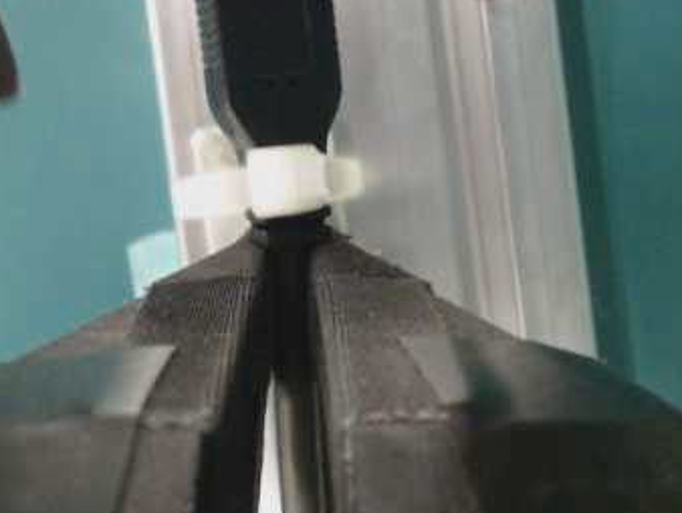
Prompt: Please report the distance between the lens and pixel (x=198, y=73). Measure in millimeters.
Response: It's about 188 mm away.

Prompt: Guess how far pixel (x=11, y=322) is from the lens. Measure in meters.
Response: Looks like 0.218 m.

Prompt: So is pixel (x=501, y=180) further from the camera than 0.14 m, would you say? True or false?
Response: true

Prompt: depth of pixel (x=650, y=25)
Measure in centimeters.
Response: That's 21.4 cm.

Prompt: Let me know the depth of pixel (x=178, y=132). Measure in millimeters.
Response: I'd say 188 mm.

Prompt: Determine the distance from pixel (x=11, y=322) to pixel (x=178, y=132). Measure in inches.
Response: Approximately 2.0 in.

